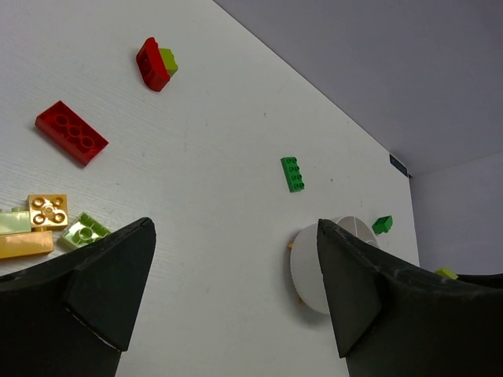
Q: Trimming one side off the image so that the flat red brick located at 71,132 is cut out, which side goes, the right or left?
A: left
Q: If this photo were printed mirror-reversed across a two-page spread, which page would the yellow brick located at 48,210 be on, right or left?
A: right
